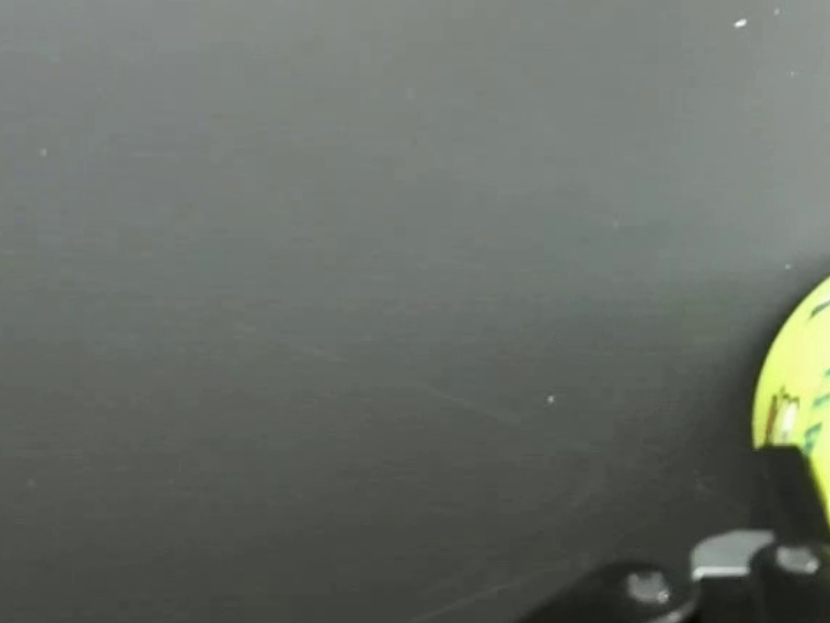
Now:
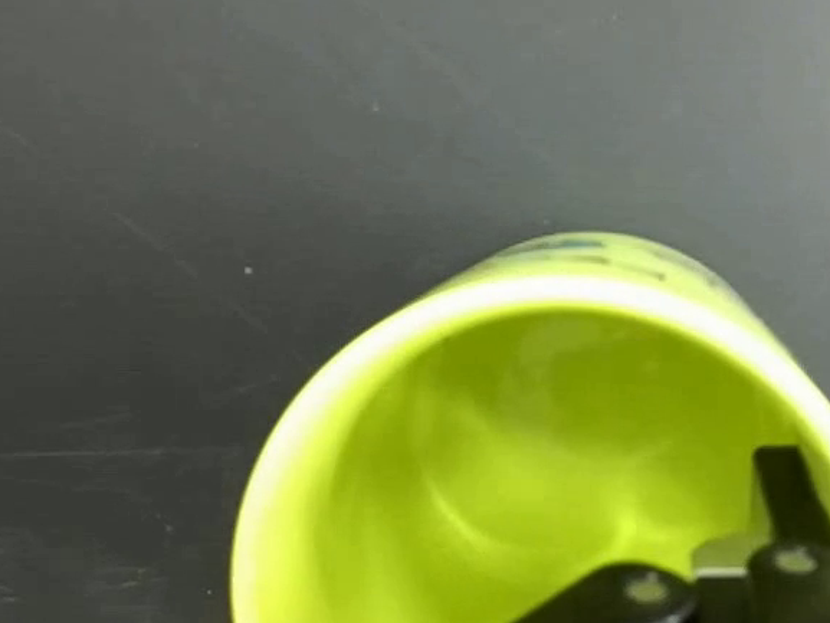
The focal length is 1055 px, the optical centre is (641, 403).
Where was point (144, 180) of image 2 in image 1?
[442, 354]
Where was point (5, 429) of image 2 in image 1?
[388, 607]
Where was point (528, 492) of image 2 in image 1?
out of view
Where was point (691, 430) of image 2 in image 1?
out of view
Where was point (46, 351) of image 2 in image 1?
[403, 529]
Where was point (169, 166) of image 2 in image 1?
[459, 335]
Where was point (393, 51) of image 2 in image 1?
[617, 169]
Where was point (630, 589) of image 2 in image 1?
on the gripper
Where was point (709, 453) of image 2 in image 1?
out of view
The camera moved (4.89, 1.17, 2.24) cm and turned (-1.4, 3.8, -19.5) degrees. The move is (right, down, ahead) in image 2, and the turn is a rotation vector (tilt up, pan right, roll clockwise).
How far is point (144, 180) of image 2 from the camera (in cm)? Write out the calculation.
Same point in image 1: (442, 354)
Lens distortion: small
Corrected for the turn = (442, 354) rotated by (1.4, -3.8, 19.5) degrees = (402, 251)
Shift in x = 402 − 144 = 258 px
Pixels from centre = 402 − 641 = -239 px
Depth = (focal length × move right − pixels from centre × move ahead) ÷ shift = (1055 × 4.89 − (-239) × 2.24) ÷ 258 = (5158.95 − (-535.36)) ÷ 258 = 5694.31 ÷ 258 = 22.1 cm
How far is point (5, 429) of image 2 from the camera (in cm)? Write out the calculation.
Same point in image 1: (388, 607)
Lens distortion: small
Corrected for the turn = (388, 607) rotated by (1.4, -3.8, 19.5) degrees = (264, 475)
Shift in x = 264 − 5 = 259 px
Pixels from centre = 264 − 641 = -377 px
Depth = (focal length × move right − pixels from centre × move ahead) ÷ shift = (1055 × 4.89 − (-377) × 2.24) ÷ 259 = (5158.95 − (-844.48)) ÷ 259 = 6003.43 ÷ 259 = 23.2 cm
